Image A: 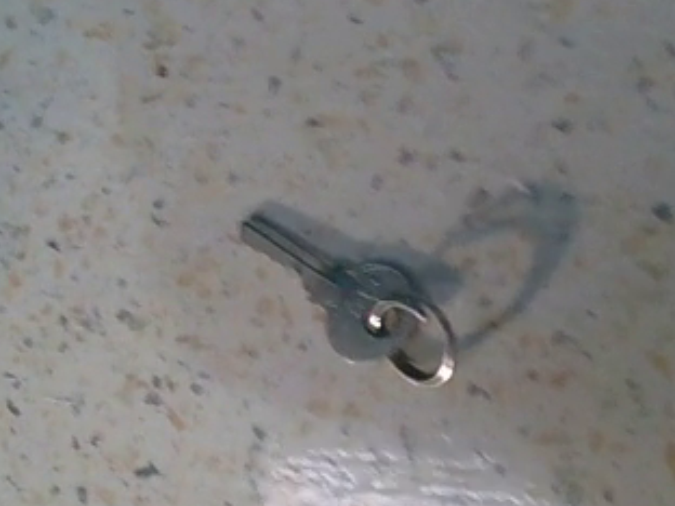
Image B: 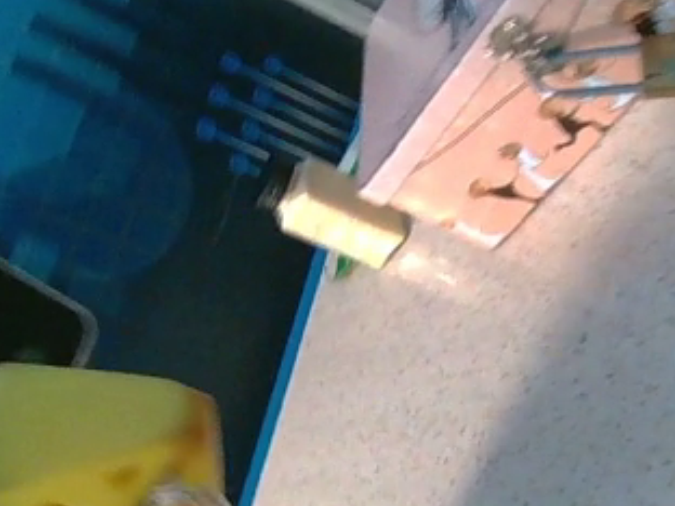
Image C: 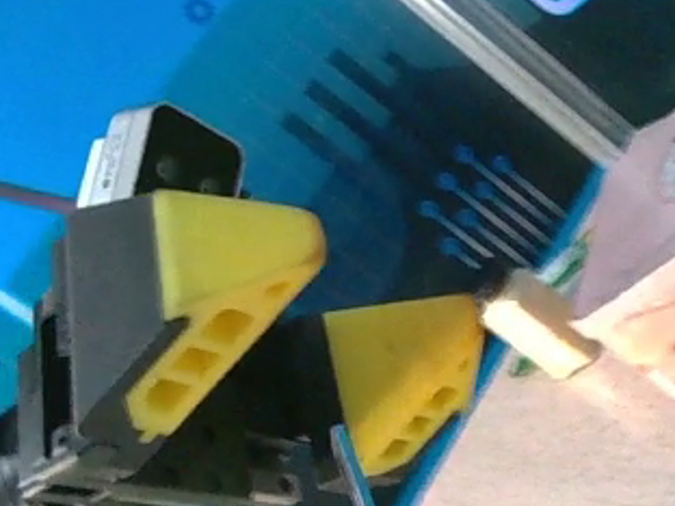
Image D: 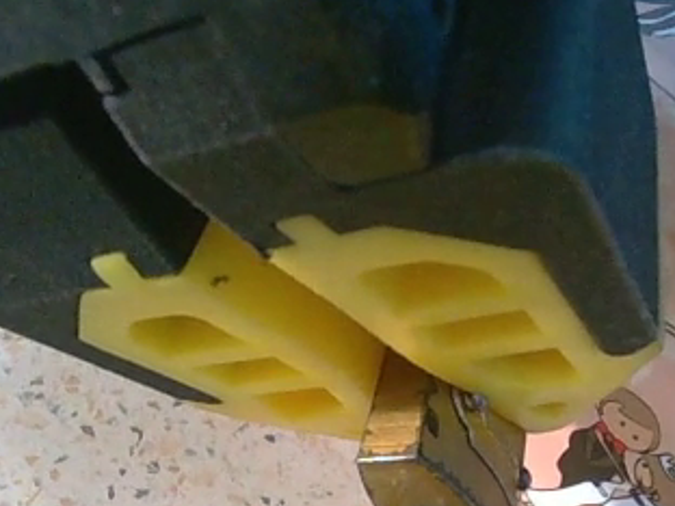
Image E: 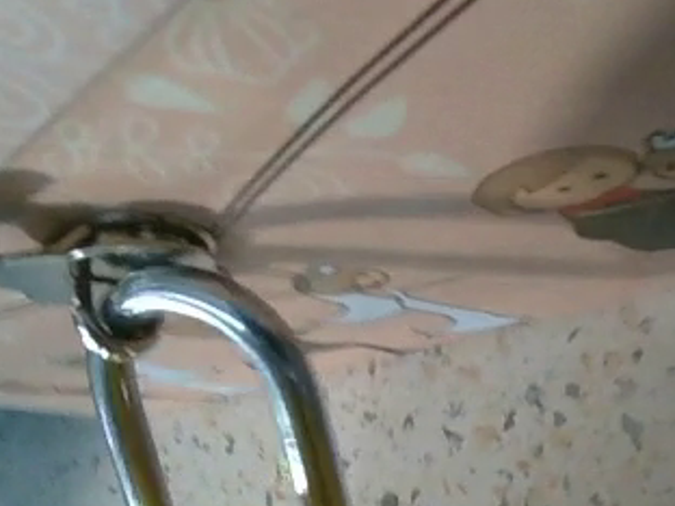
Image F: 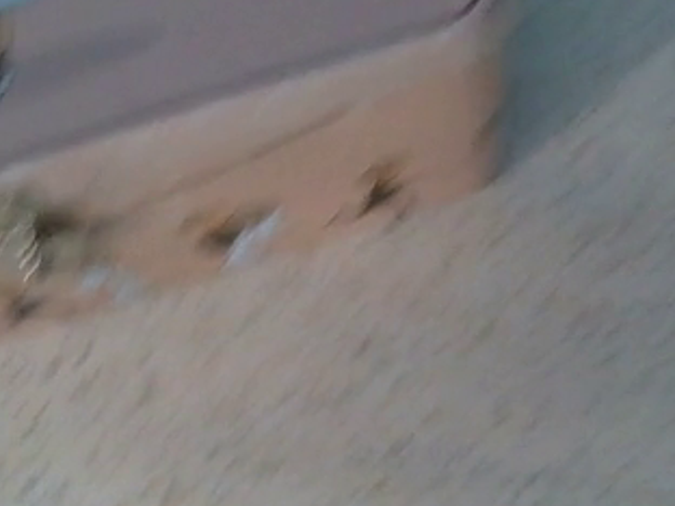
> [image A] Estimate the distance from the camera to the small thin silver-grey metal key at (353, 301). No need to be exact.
The photo places the small thin silver-grey metal key at (353, 301) at a depth of 133 mm.
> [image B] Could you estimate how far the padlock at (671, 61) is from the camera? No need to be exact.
The camera is separated from the padlock at (671, 61) by 358 mm.
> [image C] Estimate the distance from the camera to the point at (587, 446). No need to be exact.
The point at (587, 446) lies at roughly 564 mm from the camera.
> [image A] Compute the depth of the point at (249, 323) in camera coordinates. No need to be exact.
The depth at the point at (249, 323) is 144 mm.
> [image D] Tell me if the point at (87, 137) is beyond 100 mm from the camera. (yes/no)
no
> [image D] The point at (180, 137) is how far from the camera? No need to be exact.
Seen from the camera, the point at (180, 137) lies at a depth of 53 mm.
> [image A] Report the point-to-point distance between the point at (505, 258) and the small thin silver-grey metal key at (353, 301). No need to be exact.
distance from the point at (505, 258) to the small thin silver-grey metal key at (353, 301) is roughly 25 mm
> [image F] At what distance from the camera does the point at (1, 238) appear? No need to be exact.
The camera is separated from the point at (1, 238) by 202 mm.
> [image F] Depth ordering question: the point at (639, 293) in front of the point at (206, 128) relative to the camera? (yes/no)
no
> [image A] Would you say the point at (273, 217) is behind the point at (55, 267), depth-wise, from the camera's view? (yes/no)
no
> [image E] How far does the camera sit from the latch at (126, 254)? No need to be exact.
The latch at (126, 254) has a depth from the camera of 86 mm.
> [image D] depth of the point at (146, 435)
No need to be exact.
The photo places the point at (146, 435) at a depth of 162 mm.
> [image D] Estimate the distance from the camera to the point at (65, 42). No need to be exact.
The point at (65, 42) is at a depth of 50 mm.
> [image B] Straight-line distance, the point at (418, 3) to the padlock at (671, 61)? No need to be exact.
The actual distance between the point at (418, 3) and the padlock at (671, 61) is close to 174 mm.
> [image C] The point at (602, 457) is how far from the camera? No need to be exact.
Seen from the camera, the point at (602, 457) lies at a depth of 538 mm.
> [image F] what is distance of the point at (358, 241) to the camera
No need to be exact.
The point at (358, 241) appears at a camera distance of 254 mm.
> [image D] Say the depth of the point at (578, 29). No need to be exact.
The camera is separated from the point at (578, 29) by 62 mm.
